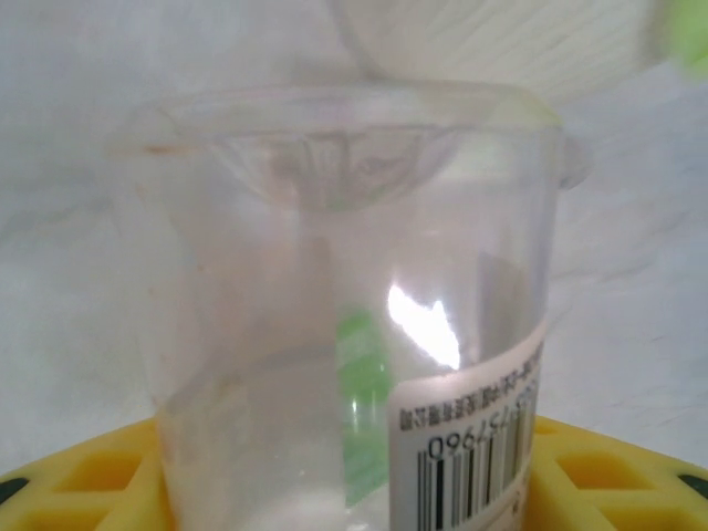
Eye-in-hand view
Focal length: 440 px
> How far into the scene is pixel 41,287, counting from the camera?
I'd estimate 18.5 cm.
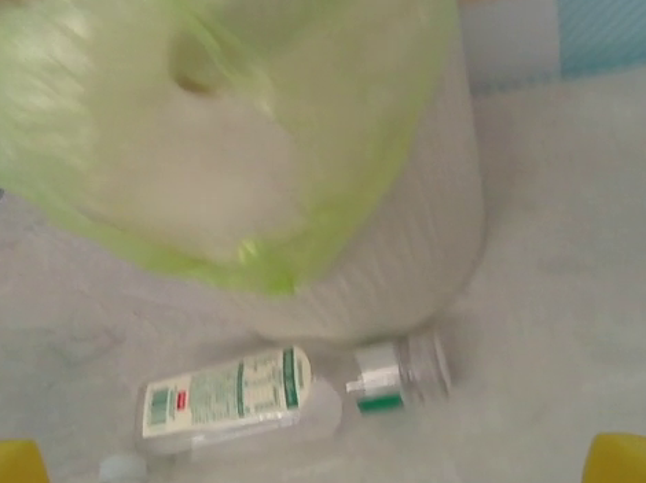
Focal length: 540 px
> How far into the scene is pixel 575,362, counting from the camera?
I'd estimate 32.9 cm.
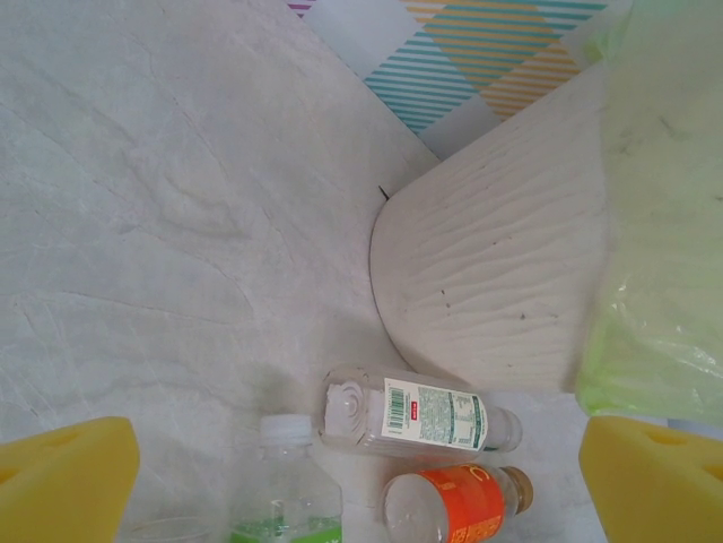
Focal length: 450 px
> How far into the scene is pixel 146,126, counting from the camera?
I'd estimate 30.5 cm.
